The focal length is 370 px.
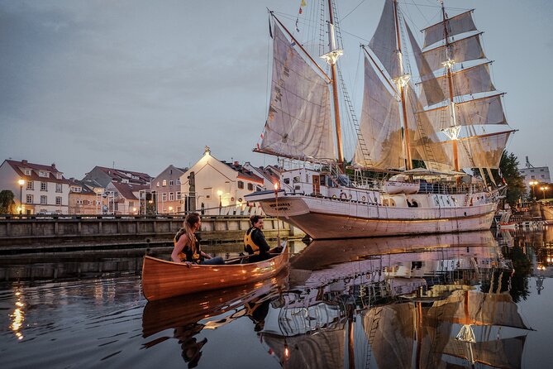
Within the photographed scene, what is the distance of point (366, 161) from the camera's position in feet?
122

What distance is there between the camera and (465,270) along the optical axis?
11727mm

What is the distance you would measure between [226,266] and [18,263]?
48.8ft

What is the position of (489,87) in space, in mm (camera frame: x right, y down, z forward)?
(29242, -13317, 50969)

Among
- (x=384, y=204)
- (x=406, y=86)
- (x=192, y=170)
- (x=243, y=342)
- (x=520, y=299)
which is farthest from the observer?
(x=192, y=170)

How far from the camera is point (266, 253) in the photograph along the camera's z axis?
11508mm

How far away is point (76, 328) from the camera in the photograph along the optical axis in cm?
618

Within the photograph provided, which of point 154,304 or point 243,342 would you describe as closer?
point 243,342

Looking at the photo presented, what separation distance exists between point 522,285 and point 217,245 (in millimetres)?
26889

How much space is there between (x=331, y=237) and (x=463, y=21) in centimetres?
4079

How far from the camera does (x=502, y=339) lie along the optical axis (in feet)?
17.3

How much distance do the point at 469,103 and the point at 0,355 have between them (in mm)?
57934

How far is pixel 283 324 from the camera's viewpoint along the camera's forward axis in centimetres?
633

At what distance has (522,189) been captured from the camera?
69.6 metres

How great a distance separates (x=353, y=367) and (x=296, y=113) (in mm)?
26068

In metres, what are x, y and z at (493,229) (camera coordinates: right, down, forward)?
(29.97, 6.21, 51.25)

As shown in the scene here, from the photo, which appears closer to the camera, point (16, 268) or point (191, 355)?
point (191, 355)

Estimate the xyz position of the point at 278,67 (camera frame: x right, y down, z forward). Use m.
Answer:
(0.19, -9.17, 29.16)

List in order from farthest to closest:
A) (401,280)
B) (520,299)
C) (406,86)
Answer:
(406,86)
(401,280)
(520,299)

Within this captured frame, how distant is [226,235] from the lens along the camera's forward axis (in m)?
35.8

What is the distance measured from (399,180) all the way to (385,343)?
107ft

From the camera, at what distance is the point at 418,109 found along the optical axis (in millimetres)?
46031

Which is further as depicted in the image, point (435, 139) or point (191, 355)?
point (435, 139)
